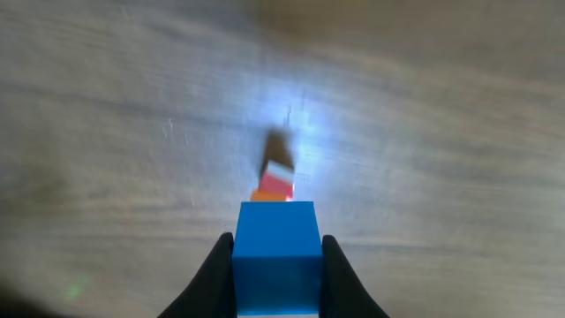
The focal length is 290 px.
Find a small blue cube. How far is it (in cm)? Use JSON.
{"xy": [277, 246], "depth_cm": 8.2}
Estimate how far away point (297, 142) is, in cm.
25.4
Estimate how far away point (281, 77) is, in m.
0.23
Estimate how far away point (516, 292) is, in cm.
31.2
